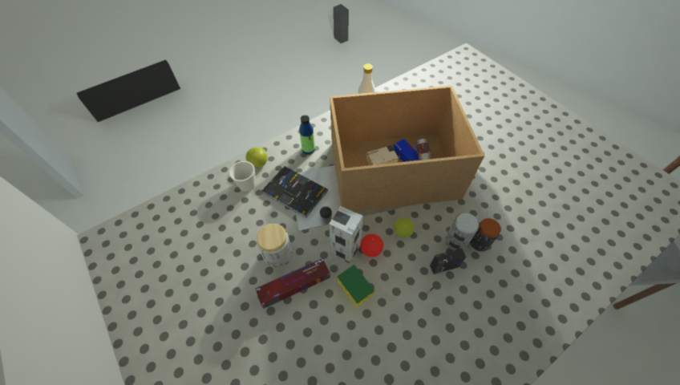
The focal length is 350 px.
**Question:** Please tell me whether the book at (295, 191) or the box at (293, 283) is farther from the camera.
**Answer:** book

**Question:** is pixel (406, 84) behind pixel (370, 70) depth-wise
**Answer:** Yes

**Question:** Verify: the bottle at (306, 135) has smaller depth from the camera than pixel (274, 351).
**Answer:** No

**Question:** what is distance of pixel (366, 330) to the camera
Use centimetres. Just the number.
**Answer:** 93.5

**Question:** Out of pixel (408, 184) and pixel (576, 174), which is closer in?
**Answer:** pixel (408, 184)

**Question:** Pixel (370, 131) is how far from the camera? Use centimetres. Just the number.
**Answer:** 126.5

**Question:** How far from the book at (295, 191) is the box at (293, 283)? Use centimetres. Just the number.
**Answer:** 32.4

